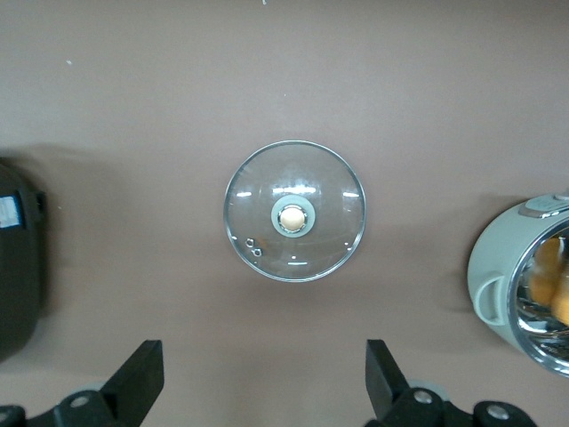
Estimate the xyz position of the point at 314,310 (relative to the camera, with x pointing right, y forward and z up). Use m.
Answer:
(0.047, 0.606, -0.163)

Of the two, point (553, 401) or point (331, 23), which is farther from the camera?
point (553, 401)

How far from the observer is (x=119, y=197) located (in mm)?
591

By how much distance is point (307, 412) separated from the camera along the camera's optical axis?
25.03 inches

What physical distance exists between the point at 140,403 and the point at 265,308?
490 millimetres

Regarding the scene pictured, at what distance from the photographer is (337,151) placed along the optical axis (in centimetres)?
56.3

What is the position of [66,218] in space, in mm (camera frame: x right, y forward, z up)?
(-389, 602, -2)

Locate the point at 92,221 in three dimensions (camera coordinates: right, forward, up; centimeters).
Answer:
(-34.2, 60.0, -0.8)

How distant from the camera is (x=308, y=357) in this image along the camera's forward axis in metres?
0.619

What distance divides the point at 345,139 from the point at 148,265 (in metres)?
0.404

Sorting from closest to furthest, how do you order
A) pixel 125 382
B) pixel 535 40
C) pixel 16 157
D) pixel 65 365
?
pixel 125 382 → pixel 535 40 → pixel 16 157 → pixel 65 365

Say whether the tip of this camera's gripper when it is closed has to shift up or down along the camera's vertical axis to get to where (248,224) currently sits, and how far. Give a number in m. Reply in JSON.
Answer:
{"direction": "up", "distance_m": 0.050}

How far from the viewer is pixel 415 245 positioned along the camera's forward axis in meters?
0.580

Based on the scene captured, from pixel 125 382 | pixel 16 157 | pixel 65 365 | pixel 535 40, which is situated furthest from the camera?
pixel 65 365

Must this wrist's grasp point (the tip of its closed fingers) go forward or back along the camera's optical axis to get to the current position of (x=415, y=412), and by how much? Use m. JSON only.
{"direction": "back", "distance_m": 0.067}

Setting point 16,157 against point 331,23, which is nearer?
point 331,23

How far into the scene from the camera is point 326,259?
591 mm

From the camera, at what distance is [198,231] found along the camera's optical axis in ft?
1.948

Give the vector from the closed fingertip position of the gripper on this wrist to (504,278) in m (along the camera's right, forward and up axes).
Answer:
(0.304, 0.297, -0.021)

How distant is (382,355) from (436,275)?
0.506m

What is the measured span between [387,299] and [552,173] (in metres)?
0.336

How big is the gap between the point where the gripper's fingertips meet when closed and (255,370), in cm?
51.4

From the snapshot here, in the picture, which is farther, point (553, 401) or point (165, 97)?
point (553, 401)

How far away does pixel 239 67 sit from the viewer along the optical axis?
0.550 metres

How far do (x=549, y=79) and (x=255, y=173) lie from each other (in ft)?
1.586

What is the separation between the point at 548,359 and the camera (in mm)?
475

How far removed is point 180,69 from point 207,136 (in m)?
0.113
